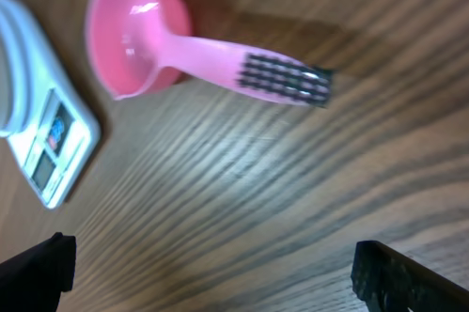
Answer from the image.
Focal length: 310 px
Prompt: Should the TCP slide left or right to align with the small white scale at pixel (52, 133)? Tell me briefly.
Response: Left for the small white scale at pixel (52, 133).

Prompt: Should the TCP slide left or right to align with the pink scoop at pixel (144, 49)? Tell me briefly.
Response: Left for the pink scoop at pixel (144, 49).

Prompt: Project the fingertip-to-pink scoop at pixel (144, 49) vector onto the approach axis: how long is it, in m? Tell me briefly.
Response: About 0.136 m along the axis.

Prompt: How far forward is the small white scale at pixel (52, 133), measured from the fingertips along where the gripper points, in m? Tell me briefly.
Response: About 0.198 m, forward only.

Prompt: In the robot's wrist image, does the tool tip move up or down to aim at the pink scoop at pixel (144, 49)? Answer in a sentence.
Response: The gripper should go up.

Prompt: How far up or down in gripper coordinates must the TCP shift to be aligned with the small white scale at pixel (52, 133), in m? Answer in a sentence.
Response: Shift 0.044 m down.

